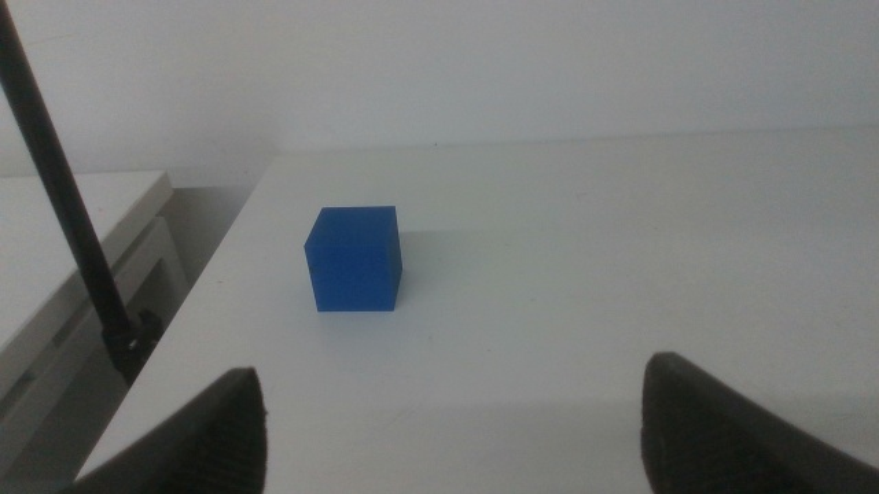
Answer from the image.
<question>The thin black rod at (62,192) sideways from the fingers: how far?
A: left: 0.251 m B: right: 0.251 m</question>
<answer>A: left: 0.251 m</answer>
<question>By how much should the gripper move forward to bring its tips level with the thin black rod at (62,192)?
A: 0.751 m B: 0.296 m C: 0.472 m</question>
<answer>B: 0.296 m</answer>
